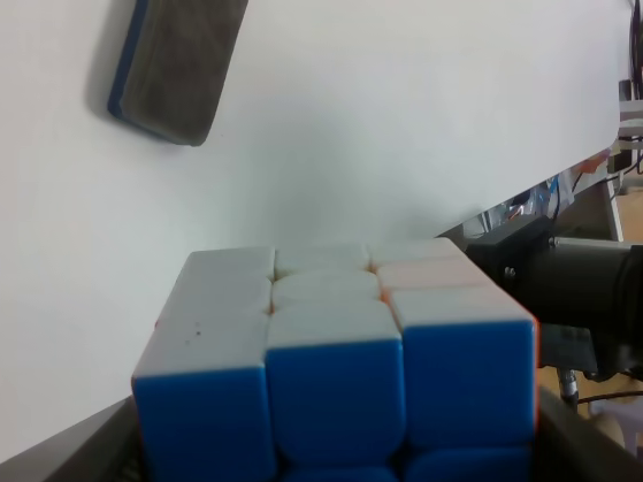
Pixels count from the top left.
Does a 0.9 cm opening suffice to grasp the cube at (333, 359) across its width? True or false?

False

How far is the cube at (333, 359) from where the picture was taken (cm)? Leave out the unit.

9.9

